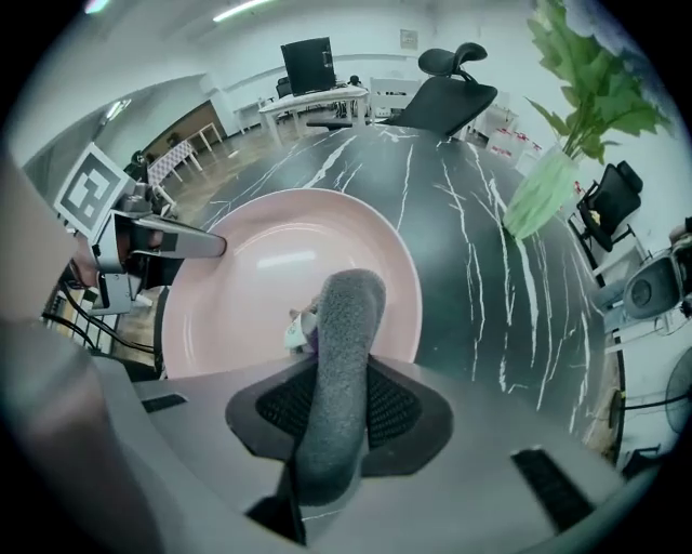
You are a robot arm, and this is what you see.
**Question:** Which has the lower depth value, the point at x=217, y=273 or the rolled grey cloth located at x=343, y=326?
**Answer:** the rolled grey cloth located at x=343, y=326

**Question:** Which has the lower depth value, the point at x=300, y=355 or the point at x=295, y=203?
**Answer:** the point at x=300, y=355

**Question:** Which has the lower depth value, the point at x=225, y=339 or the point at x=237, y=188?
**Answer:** the point at x=225, y=339

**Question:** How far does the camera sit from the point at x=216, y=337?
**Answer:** 13.7 cm

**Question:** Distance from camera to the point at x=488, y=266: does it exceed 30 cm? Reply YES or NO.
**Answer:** NO

